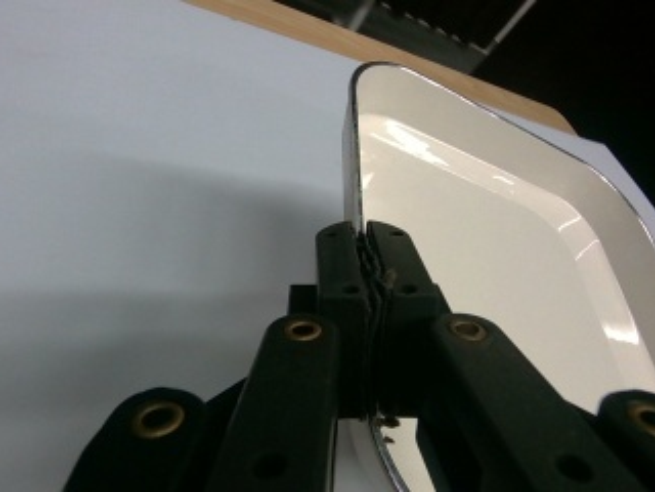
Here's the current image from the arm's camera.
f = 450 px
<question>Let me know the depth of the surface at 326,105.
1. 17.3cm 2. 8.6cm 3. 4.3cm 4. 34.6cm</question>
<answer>4. 34.6cm</answer>
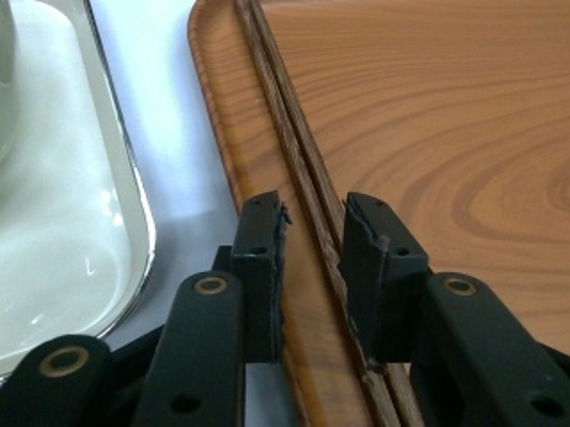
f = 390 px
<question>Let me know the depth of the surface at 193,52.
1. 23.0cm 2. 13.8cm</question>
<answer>2. 13.8cm</answer>
